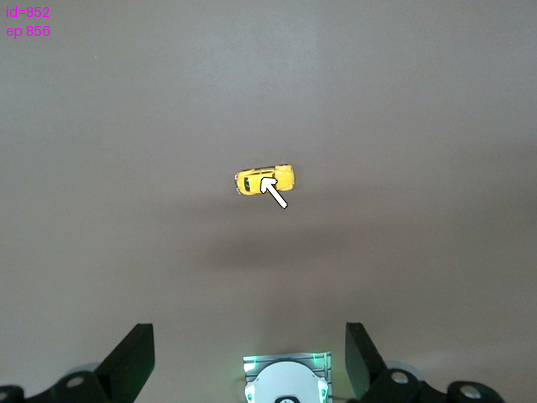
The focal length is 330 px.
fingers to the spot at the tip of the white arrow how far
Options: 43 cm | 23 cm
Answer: 43 cm
